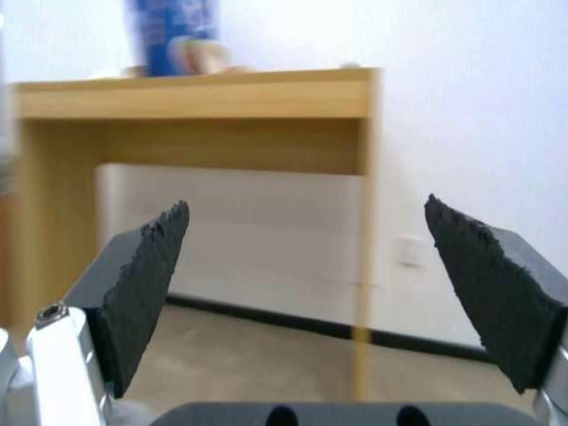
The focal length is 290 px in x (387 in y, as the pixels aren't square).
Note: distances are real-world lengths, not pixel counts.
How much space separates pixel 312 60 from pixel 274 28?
21.6 centimetres

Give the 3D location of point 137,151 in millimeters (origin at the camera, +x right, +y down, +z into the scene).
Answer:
(-732, -230, 1463)

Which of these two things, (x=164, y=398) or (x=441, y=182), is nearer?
(x=164, y=398)

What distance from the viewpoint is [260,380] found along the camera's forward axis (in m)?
1.038

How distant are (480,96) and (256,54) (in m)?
0.951

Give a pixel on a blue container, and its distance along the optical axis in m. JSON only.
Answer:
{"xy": [171, 32], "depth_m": 1.068}

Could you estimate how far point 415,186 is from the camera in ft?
3.989

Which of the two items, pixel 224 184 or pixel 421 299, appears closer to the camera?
pixel 421 299

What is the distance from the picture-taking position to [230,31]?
1.399 metres

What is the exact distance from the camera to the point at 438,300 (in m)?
1.202

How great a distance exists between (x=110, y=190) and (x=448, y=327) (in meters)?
1.766

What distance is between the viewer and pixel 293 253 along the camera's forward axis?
139.1 centimetres

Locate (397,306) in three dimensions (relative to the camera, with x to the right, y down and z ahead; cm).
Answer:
(48.6, 29.9, 124.9)

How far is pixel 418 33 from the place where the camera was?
1.177 meters

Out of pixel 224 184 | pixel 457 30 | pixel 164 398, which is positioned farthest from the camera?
pixel 224 184

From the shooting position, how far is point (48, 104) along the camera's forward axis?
1.116 m

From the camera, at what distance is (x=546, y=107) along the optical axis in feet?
3.529

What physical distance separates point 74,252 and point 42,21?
1.051 m
